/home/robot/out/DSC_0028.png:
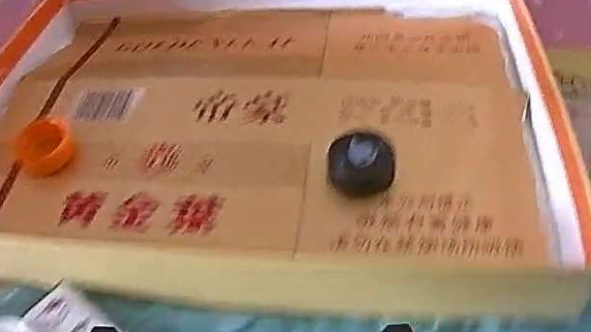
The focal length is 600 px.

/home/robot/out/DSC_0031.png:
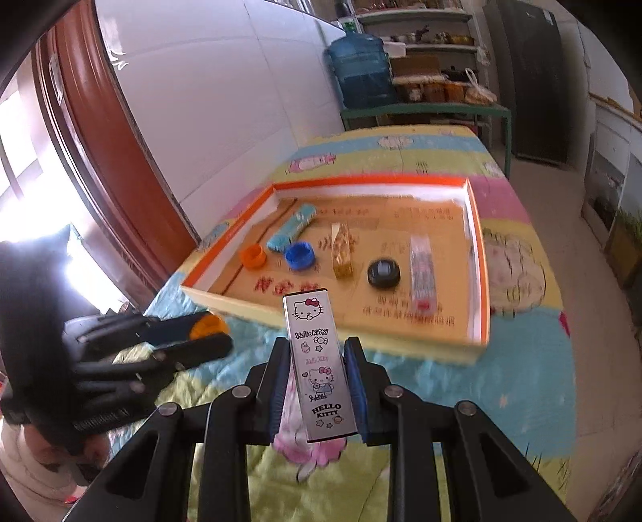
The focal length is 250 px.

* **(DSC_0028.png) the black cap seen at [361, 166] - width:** 1.1 inches
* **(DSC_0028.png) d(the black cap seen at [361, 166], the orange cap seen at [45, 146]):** 6.3 inches
